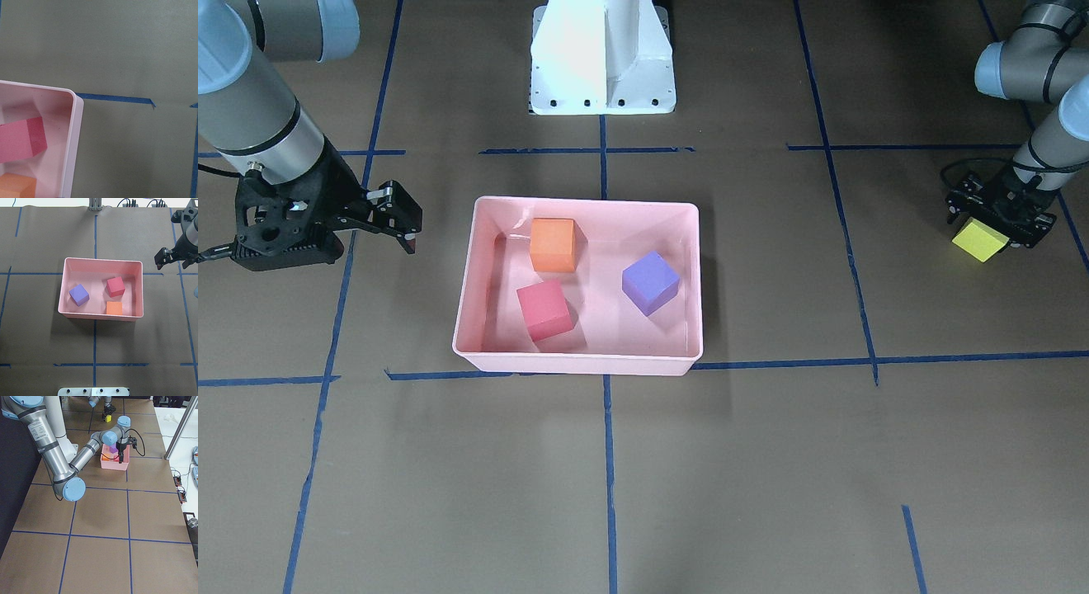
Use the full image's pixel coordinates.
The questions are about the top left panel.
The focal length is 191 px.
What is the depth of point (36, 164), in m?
0.364
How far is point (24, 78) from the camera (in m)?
0.371
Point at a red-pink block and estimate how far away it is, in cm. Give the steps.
Pixel: (18, 139)
Edge pixels: (15, 121), (23, 159)
Size in the image = sqrt((23 - 15)**2 + (159 - 121)**2) = 39 px
True size ~ 6.1 cm
Depth = focal length * true size / size in the image = 191 * 6.1 / 39 = 29.9 cm
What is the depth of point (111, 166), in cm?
35.4
